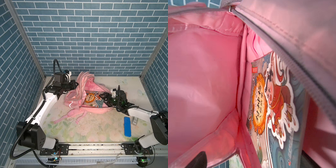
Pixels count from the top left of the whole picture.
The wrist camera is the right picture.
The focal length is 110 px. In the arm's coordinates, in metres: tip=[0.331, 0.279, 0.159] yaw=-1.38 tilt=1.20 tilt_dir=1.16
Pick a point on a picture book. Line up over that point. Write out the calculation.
Picture book: pixel (276, 110)
Where the gripper would land: (281, 148)
Error right in the image ≈ -0.008 m
Error up in the image ≈ 0.036 m
Image right, in the arm's axes = (cos(yaw), sin(yaw)) = (cos(-1.38), sin(-1.38)) = (0.190, -0.982)
Image up, in the arm's axes = (-sin(yaw), cos(yaw)) = (0.982, 0.190)
Move = error right × image right + error up × image up = -0.008 × (0.190, -0.982) + 0.036 × (0.982, 0.190) = (0.034, 0.015) m
Target = tip + move = (0.331, 0.279) + (0.034, 0.015) = (0.365, 0.294) m
Distance to move = √(0.034² + 0.015²) = 0.037 m
Lined up before moving (within 0.02 m)? 0.037 ≥ 0.02, so no
